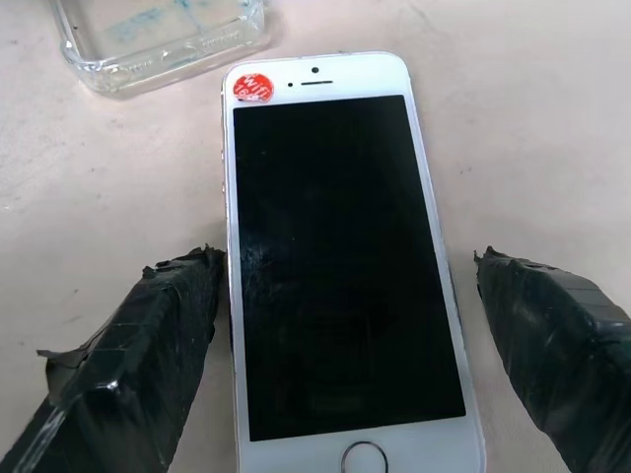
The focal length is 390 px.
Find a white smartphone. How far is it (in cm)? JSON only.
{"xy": [334, 265], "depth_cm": 9.8}
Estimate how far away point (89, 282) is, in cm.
10.5
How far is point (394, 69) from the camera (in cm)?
12.2
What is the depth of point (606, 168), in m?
0.118
